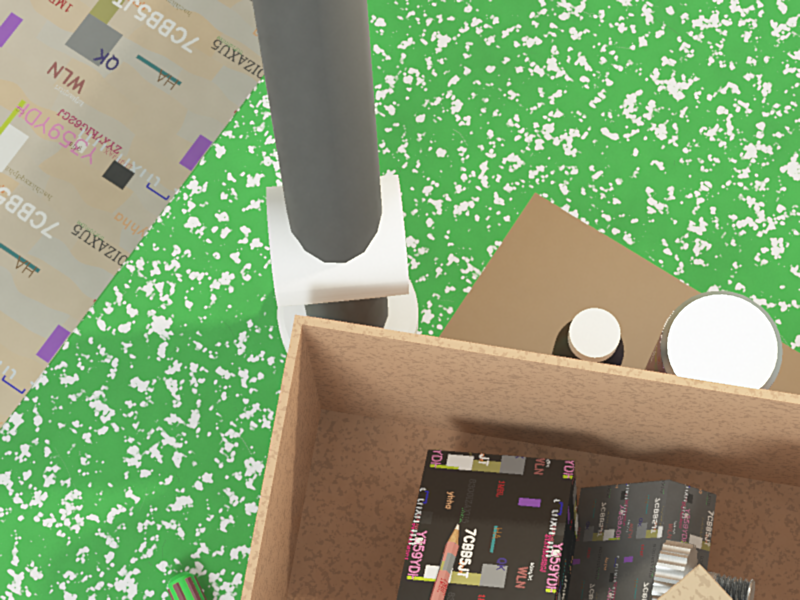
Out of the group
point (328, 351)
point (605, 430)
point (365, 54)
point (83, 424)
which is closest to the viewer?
point (365, 54)

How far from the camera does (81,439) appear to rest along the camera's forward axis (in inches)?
51.29

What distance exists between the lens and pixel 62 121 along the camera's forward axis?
80.84 inches

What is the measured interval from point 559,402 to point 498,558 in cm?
9.9

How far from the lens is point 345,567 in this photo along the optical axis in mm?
1274

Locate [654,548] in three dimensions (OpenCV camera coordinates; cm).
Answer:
(15.2, 14.9, 118.7)

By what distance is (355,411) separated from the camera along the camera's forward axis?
4.237ft

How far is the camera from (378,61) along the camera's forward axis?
137.3 cm

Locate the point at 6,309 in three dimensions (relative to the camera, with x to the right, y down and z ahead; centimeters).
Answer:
(-39.7, 1.0, 200.0)

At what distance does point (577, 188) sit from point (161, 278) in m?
0.288

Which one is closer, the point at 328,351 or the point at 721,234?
the point at 328,351

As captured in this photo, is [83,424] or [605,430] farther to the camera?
[83,424]

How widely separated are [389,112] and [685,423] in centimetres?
33.1

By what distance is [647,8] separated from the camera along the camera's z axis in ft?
4.531

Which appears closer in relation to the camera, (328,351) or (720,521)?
(328,351)

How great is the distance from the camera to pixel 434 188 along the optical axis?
134.7cm

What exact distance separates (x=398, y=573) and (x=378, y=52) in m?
0.362

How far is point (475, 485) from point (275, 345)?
191 millimetres

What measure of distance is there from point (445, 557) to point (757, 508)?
237mm

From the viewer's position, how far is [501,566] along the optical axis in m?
1.163

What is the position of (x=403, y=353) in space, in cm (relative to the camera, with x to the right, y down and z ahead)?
(0.2, 3.0, 111.9)

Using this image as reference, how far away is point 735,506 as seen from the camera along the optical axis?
1.282 m

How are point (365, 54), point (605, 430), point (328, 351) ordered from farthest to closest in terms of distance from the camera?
point (605, 430) > point (328, 351) > point (365, 54)
